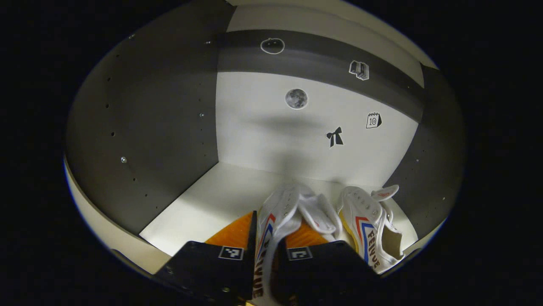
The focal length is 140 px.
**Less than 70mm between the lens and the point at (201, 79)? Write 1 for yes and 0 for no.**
0

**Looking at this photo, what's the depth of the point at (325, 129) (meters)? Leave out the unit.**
0.236

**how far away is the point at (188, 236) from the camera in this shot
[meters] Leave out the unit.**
0.117

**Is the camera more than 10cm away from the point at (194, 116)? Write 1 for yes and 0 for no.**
1

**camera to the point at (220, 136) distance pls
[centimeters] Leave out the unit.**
28.7

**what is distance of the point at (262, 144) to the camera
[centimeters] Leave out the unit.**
28.2

